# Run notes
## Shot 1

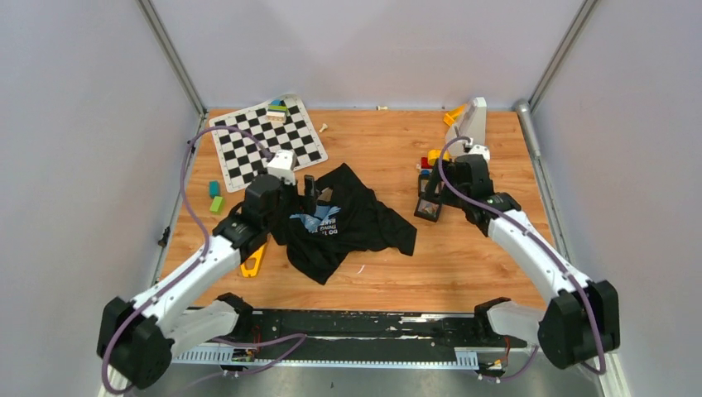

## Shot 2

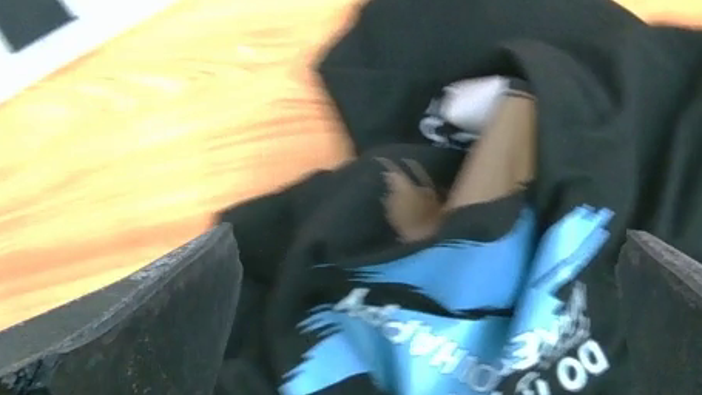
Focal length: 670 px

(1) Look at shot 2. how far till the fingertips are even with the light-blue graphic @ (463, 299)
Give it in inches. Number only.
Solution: 1.7
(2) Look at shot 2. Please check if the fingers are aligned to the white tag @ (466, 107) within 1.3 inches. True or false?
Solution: False
